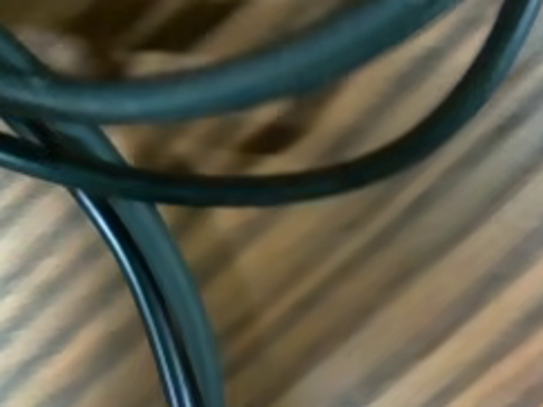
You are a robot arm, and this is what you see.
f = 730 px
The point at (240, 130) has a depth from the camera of 8.7cm.
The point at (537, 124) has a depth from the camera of 9.0cm.
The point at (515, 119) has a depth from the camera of 9.0cm.
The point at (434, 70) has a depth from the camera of 8.7cm.
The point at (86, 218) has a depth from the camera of 8.6cm.
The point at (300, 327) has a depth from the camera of 9.3cm.
